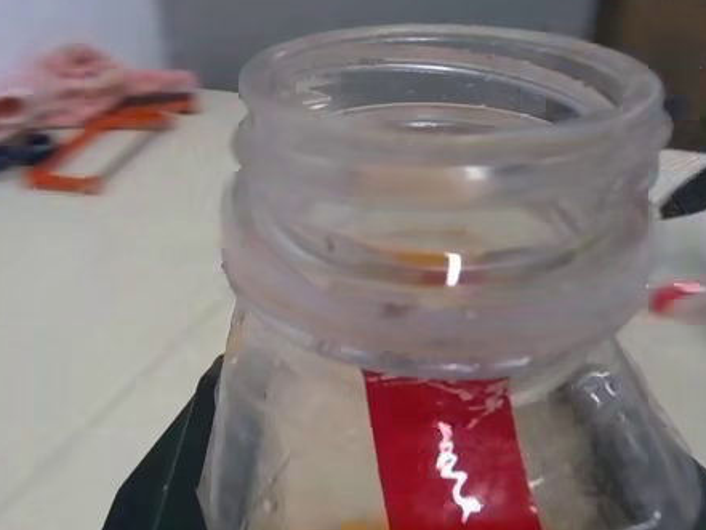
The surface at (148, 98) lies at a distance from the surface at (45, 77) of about 0.10 m.
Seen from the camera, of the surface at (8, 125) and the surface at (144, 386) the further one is the surface at (8, 125).
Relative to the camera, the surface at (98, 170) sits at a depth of 0.54 m.
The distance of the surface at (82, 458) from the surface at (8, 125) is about 0.46 m.
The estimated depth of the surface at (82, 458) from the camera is 0.26 m.
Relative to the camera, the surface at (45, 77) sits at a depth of 0.64 m.
